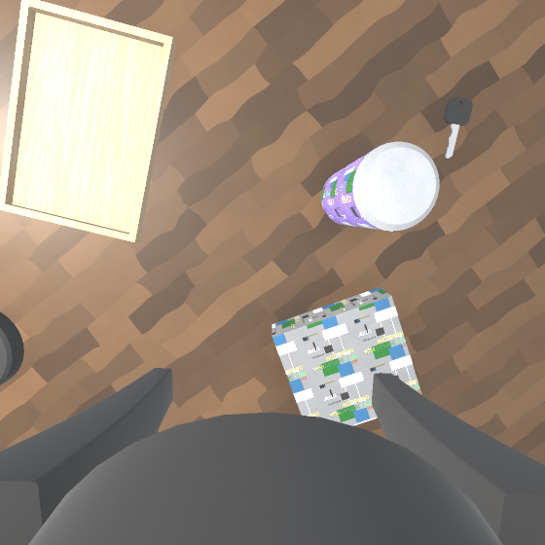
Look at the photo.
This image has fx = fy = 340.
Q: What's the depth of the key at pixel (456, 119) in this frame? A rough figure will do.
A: About 32 cm.
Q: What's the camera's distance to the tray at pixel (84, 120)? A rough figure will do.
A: About 32 cm.
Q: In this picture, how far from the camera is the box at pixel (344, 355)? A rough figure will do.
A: About 32 cm.
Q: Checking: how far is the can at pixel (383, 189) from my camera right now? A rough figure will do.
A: About 21 cm.
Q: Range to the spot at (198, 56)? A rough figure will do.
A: About 31 cm.
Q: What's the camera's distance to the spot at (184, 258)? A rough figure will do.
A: About 35 cm.
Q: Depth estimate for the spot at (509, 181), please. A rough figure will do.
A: About 34 cm.
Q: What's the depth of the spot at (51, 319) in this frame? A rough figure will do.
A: About 35 cm.
